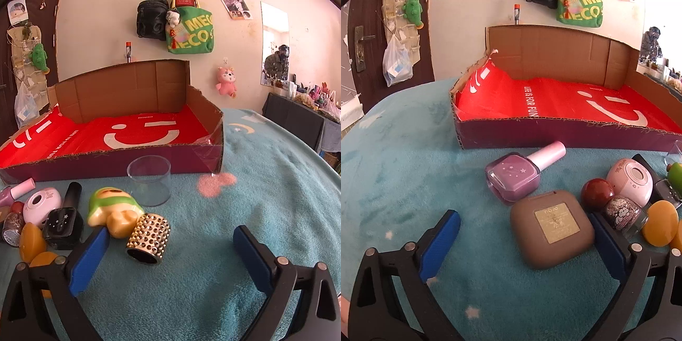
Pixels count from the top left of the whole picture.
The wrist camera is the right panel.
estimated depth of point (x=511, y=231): 11 centimetres.
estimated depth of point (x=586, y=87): 32 centimetres.
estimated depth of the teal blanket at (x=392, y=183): 14 centimetres.
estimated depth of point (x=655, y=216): 8 centimetres.
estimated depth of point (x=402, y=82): 74 centimetres.
